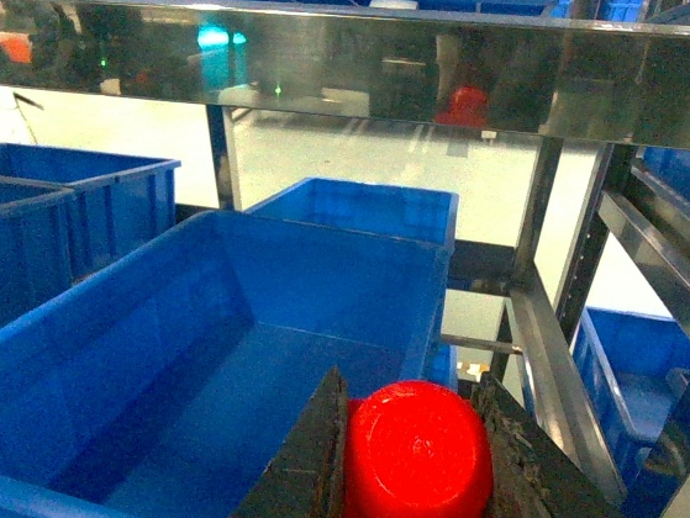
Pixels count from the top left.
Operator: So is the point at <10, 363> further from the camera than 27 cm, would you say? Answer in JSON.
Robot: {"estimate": true}
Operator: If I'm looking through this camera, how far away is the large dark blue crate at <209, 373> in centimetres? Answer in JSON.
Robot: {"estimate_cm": 61.5}
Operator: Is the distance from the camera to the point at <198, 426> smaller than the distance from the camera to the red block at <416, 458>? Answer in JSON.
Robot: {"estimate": false}
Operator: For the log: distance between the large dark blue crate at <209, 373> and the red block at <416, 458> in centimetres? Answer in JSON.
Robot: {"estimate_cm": 57.6}
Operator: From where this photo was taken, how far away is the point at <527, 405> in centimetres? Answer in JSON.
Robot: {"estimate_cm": 70.7}
